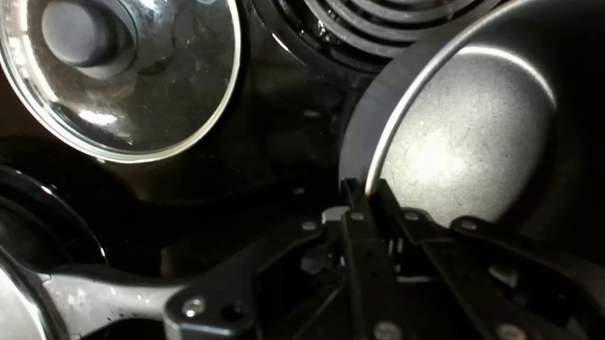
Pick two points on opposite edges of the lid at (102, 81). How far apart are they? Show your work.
Physical size: about 18.1 cm
Edge pixels: (10, 81), (234, 81)
Size in pixels = 234 - 10 = 224 px
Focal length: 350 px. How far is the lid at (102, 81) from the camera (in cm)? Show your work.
Distance from the camera = focal length * physical size / size in pixels = 350 * 18.1 / 224 = 28.3 cm
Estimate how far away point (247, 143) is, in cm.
28.9
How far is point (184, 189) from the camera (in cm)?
30.5
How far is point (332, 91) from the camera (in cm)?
27.1
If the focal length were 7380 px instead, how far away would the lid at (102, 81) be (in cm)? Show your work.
Distance from the camera = focal length * physical size / size in pixels = 7380 * 18.1 / 224 = 596.3 cm
